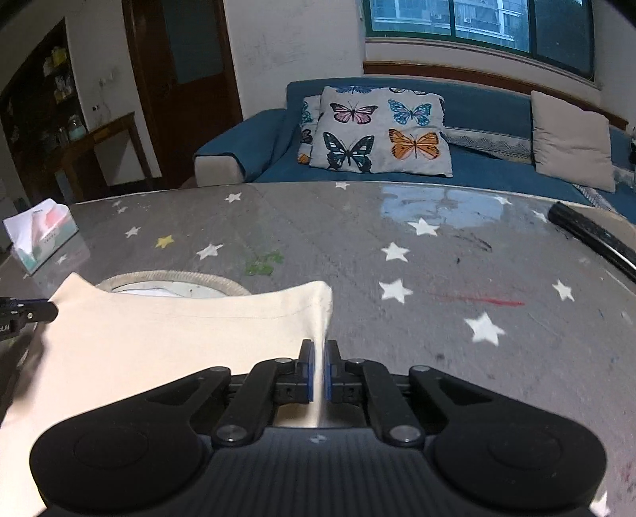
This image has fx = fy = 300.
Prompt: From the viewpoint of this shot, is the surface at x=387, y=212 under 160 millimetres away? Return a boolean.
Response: False

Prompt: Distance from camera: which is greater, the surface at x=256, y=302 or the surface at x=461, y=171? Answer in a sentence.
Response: Ranking the surface at x=256, y=302 and the surface at x=461, y=171 by depth, the farther comes out as the surface at x=461, y=171.

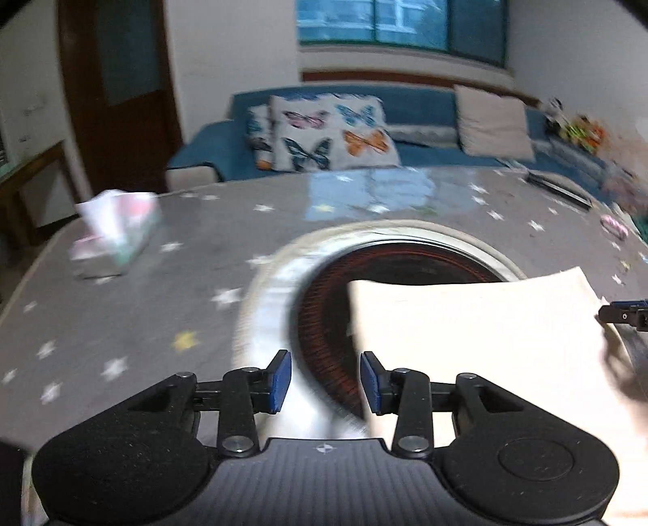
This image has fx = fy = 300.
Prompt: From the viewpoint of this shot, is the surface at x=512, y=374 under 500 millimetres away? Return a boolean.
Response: True

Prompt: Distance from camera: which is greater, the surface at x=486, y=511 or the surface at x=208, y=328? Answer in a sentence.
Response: Ranking the surface at x=486, y=511 and the surface at x=208, y=328 by depth, the farther comes out as the surface at x=208, y=328.

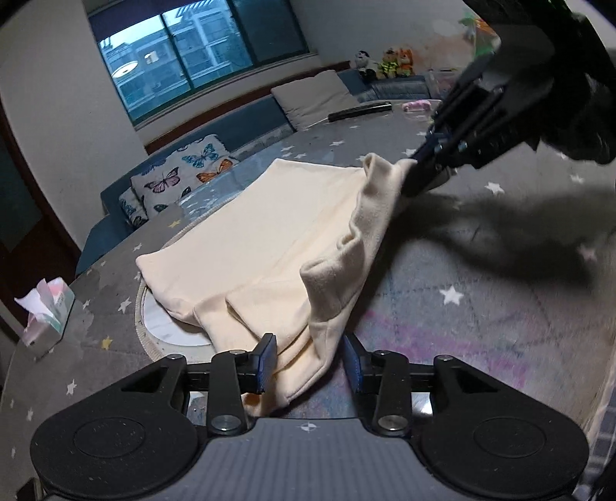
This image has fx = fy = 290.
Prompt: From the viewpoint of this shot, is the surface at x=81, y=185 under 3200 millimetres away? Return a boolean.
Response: True

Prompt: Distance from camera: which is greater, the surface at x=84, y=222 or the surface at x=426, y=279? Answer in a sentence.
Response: Ranking the surface at x=84, y=222 and the surface at x=426, y=279 by depth, the farther comes out as the surface at x=84, y=222.

